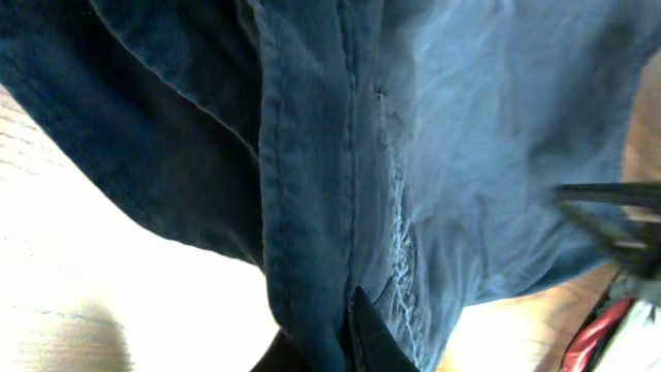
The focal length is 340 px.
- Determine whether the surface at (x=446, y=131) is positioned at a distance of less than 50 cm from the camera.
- yes
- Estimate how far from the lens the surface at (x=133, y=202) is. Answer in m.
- about 0.167 m
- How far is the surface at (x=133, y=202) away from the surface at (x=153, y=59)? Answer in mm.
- about 70 mm
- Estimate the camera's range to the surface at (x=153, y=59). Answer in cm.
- about 15.1 cm
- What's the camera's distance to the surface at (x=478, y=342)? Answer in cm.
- about 39.1 cm
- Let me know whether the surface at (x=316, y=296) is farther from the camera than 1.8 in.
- yes
